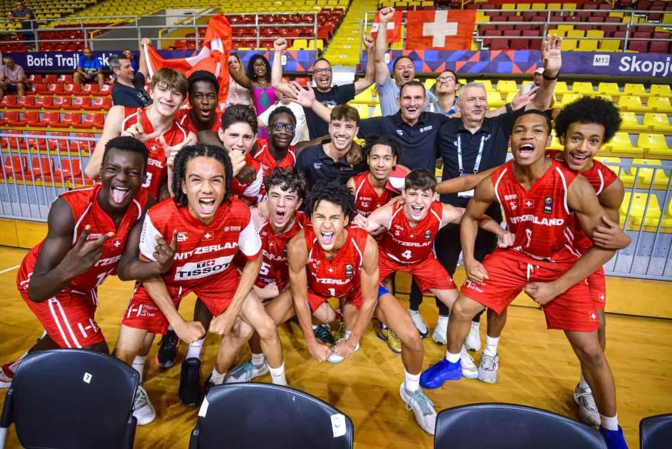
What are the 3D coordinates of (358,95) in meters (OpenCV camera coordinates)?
(0.51, -2.87, 9.39)

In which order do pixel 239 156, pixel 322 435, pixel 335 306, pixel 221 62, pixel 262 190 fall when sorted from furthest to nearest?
pixel 221 62 → pixel 335 306 → pixel 262 190 → pixel 239 156 → pixel 322 435

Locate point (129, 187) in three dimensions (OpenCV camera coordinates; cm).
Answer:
(-124, -22, 253)

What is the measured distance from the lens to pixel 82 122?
31.9 ft

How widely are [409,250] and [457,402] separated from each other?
4.00 ft

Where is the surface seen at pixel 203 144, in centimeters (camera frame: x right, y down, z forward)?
(-82, -49, 261)

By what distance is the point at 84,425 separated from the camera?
1923 millimetres

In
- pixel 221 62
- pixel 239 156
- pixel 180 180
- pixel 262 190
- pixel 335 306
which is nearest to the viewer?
pixel 180 180

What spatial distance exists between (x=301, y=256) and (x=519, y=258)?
1.56m

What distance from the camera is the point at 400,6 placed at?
12859 mm

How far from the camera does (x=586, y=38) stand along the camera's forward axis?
900 centimetres

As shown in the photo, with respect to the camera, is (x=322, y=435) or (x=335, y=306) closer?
(x=322, y=435)

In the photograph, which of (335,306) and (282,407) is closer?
(282,407)

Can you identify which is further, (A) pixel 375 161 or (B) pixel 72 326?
(A) pixel 375 161

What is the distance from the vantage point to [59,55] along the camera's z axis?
1269 centimetres

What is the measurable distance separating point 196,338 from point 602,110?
2932 millimetres

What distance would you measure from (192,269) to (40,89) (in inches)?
501

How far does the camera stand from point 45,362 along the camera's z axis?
74.9 inches

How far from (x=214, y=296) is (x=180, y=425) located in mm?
884

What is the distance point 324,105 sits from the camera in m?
4.68

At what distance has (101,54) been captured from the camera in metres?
12.3

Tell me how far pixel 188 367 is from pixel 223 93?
4096 millimetres

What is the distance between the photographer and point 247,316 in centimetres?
295
